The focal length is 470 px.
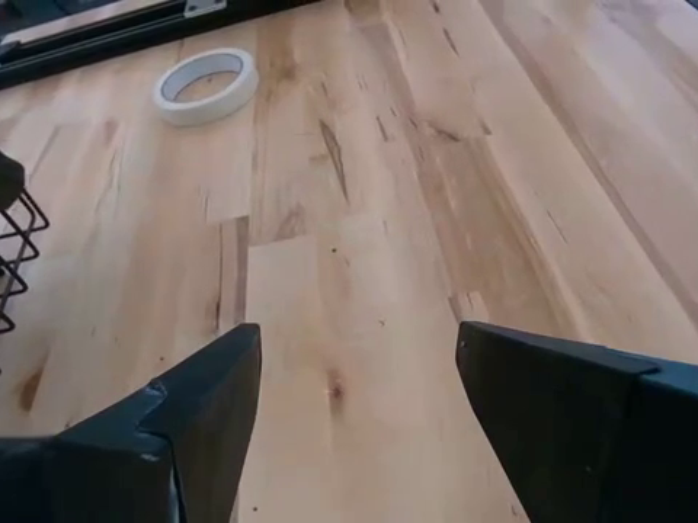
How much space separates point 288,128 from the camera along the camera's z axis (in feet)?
1.28

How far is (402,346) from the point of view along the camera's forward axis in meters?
0.25

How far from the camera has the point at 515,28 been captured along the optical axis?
420mm

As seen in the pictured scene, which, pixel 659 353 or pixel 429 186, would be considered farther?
pixel 429 186

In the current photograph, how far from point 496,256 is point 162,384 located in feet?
0.77

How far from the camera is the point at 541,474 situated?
8.2 cm

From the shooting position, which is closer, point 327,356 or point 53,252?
point 327,356

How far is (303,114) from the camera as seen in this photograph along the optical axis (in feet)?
1.31

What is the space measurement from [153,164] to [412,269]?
0.827 feet

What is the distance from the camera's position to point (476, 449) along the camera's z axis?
0.694 ft

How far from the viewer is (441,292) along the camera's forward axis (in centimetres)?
26.6

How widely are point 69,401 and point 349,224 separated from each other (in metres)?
0.20

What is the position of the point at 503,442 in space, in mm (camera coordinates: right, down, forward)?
(30, 35, 92)

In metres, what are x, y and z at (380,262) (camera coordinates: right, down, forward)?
(0.018, 0.000, 0.287)

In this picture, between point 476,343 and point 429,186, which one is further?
point 429,186

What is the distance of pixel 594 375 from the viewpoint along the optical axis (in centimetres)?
7.0

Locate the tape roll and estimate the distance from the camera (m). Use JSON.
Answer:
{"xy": [207, 83], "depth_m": 0.464}

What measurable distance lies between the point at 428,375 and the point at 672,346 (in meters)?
0.11
